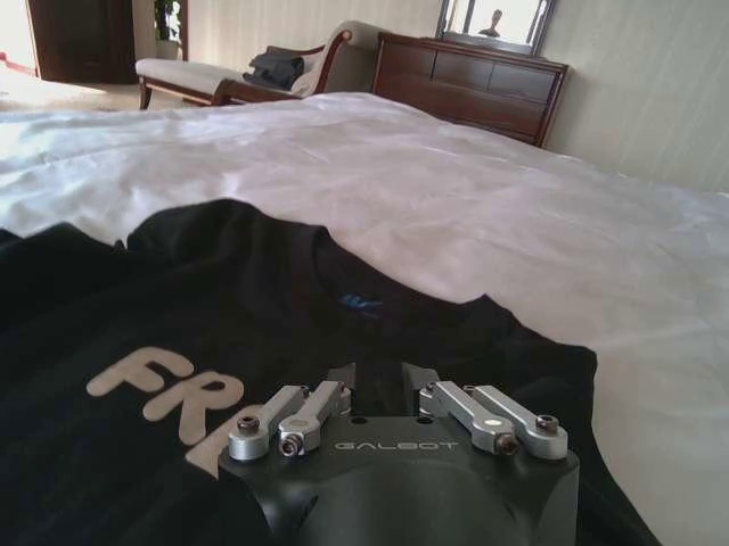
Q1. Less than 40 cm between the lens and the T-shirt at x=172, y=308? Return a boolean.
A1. True

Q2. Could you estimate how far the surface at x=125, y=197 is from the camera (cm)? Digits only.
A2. 44.2

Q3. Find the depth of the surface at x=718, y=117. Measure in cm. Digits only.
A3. 258.2

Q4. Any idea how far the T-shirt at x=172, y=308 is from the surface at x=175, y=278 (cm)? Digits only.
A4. 3.3

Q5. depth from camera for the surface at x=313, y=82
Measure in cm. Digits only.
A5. 285.1

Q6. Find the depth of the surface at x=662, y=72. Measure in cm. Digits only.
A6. 262.4

